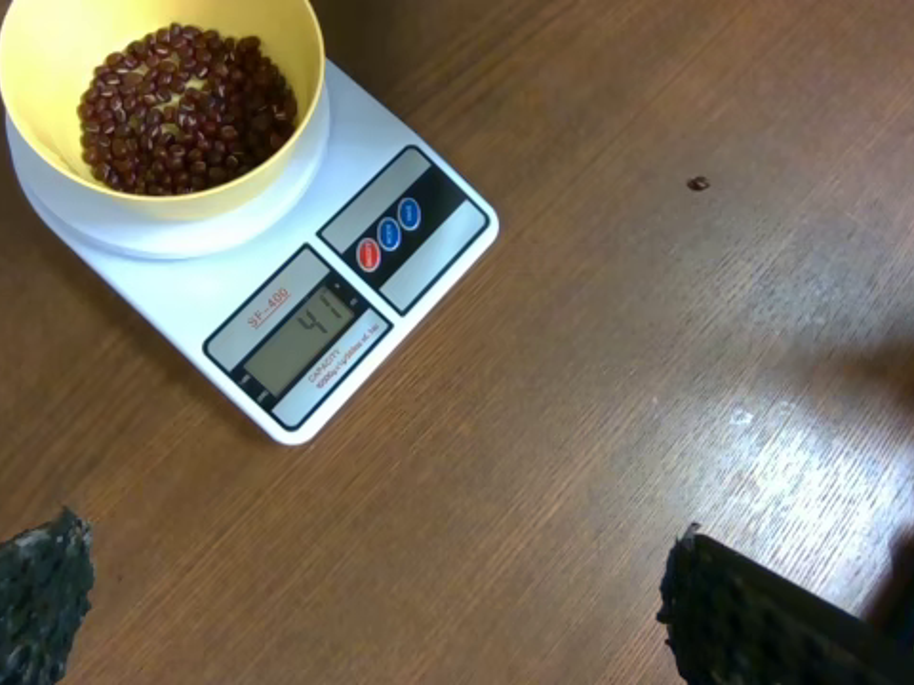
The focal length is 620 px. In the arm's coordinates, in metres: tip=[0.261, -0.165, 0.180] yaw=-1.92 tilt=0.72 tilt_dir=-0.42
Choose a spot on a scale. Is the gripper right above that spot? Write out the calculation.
Scale: pixel (305, 341)
Where the gripper would land: (354, 526)
Offset right in the image ≈ -0.024 m
Offset up in the image ≈ 0.081 m
Image right, in the arm's axes = (cos(yaw), sin(yaw)) = (cos(-1.92), sin(-1.92)) = (-0.342, -0.940)
Image up, in the arm's axes = (-sin(yaw), cos(yaw)) = (0.940, -0.342)
Move = offset right × image right + offset up × image up = -0.024 × (-0.342, -0.940) + 0.081 × (0.940, -0.342) = (0.084, -0.005) m
Target = tip + move = (0.261, -0.165) + (0.084, -0.005) = (0.345, -0.170) m
Distance to move = √(0.084² + (-0.005)²) = 0.084 m
Lined up (within 0.02 m)? 0.084 ≥ 0.02, so no
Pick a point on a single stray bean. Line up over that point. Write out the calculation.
Single stray bean: pixel (697, 185)
Where the gripper would land: (354, 526)
Offset right in the image ≈ 0.185 m
Offset up in the image ≈ 0.182 m
Image right, in the arm's axes = (cos(yaw), sin(yaw)) = (cos(-1.92), sin(-1.92)) = (-0.342, -0.940)
Image up, in the arm's axes = (-sin(yaw), cos(yaw)) = (0.940, -0.342)
Move = offset right × image right + offset up × image up = 0.185 × (-0.342, -0.940) + 0.182 × (0.940, -0.342) = (0.108, -0.236) m
Target = tip + move = (0.261, -0.165) + (0.108, -0.236) = (0.369, -0.401) m
Distance to move = √(0.108² + (-0.236)²) = 0.260 m
Lined up before the move (within 0.02 m)? 0.260 ≥ 0.02, so no
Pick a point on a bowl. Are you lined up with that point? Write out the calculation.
Bowl: pixel (168, 115)
Where the gripper would land: (354, 526)
Offset right in the image ≈ -0.086 m
Offset up in the image ≈ 0.173 m
Image right, in the arm's axes = (cos(yaw), sin(yaw)) = (cos(-1.92), sin(-1.92)) = (-0.342, -0.940)
Image up, in the arm's axes = (-sin(yaw), cos(yaw)) = (0.940, -0.342)
Move = offset right × image right + offset up × image up = -0.086 × (-0.342, -0.940) + 0.173 × (0.940, -0.342) = (0.192, 0.022) m
Target = tip + move = (0.261, -0.165) + (0.192, 0.022) = (0.453, -0.143) m
Distance to move = √(0.192² + 0.022²) = 0.193 m
Lined up (within 0.02 m)? 0.193 ≥ 0.02, so no
